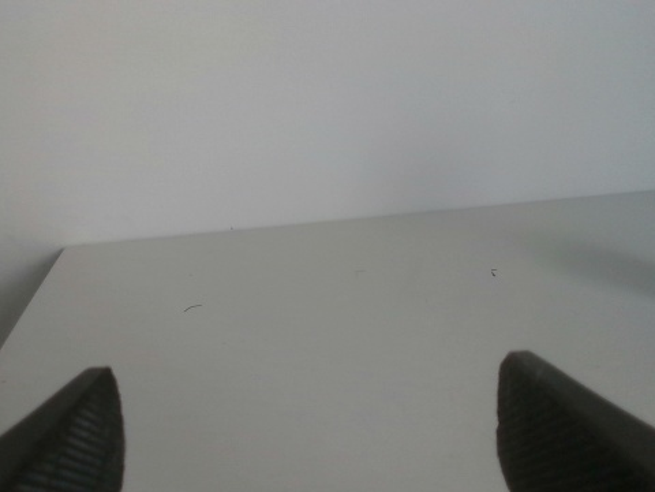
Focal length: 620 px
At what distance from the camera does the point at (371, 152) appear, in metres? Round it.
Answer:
0.64 m
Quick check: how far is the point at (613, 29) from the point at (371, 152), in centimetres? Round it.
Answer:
26 cm
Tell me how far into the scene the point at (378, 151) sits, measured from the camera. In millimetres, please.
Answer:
636 mm
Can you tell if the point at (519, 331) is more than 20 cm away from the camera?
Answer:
yes
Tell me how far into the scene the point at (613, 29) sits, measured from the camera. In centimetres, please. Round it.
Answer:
61 cm
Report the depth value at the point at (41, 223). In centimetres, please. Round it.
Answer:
63 cm
